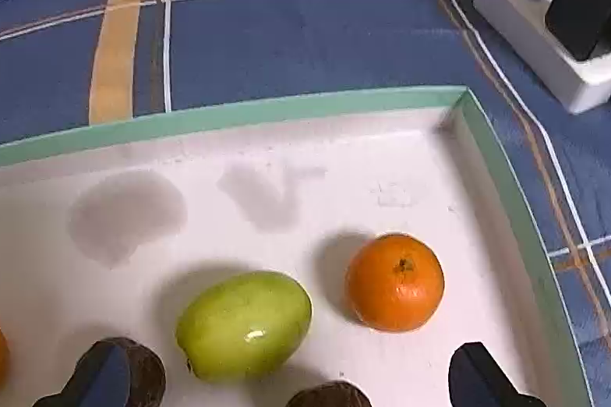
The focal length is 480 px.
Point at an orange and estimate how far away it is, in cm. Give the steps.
Pixel: (393, 284)
Edges: (345, 282), (443, 282)
Apparent span = 443 − 345 = 98 px
Actual span ≈ 3.7 cm
Distance = focal length × actual span ÷ apparent span = 480 × 3.7 ÷ 98 = 18.1 cm
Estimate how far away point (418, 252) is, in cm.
17.4
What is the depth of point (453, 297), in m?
0.198
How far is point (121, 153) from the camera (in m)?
0.226
